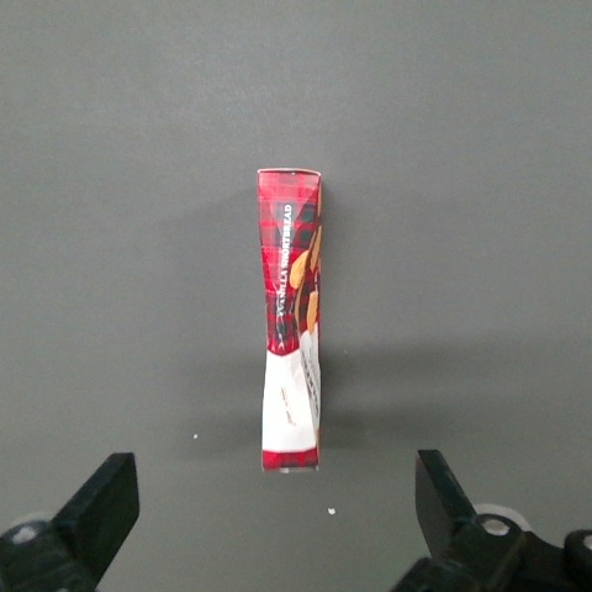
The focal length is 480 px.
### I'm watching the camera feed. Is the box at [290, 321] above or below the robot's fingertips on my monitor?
above

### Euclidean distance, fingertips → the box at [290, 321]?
0.164 meters

